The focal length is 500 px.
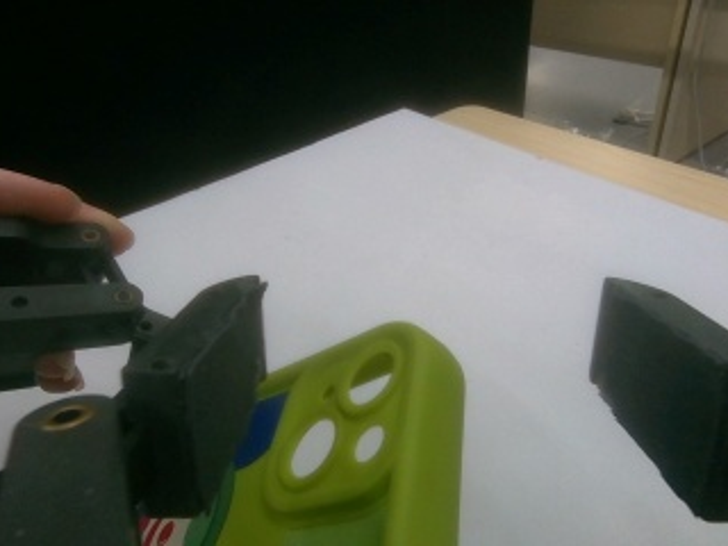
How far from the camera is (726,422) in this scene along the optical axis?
0.202 feet

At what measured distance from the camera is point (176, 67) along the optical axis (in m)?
0.909

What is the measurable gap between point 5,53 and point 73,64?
0.291 ft

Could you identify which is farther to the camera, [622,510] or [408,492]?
[622,510]

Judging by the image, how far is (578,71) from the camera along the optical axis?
2.439 metres

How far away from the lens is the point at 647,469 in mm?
197

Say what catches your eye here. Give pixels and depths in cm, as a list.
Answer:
- case (381, 453): 8.5 cm

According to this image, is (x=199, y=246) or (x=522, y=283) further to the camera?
(x=199, y=246)

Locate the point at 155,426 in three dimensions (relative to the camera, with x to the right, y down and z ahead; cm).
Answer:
(-2.8, 2.1, 6.7)

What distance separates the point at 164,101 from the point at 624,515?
95.2 cm

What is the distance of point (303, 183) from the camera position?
1.470 feet

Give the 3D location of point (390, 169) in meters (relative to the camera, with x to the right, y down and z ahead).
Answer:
(0.024, -0.093, 0.443)

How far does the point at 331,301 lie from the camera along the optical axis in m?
0.312

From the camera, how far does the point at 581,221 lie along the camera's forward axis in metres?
0.340

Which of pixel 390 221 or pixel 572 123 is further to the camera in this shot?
pixel 572 123

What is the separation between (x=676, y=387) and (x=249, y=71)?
107.8 centimetres

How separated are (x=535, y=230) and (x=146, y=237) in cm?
30.4

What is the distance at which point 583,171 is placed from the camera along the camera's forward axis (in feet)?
1.410
